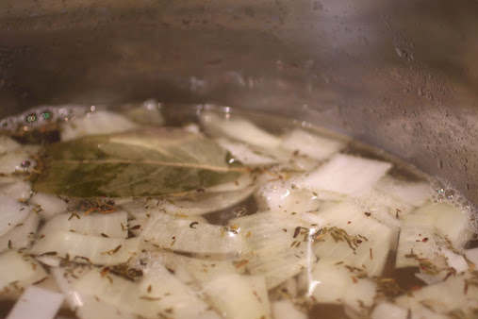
- What would the translucent onion slice @ x=88, y=247 measure tip to tip (inches)? No need to be exact.
- 1 inch.
- what depth is the translucent onion slice @ x=88, y=247 at
[A] 4 inches [B] 9 inches
- B
- Which is bigger in real life, the bay leaf or the chopped onion piece @ x=149, y=297?
[A] the bay leaf [B] the chopped onion piece
- A
- Quick one: depth of the chopped onion piece @ x=149, y=297?
[A] 4 inches [B] 8 inches
- B
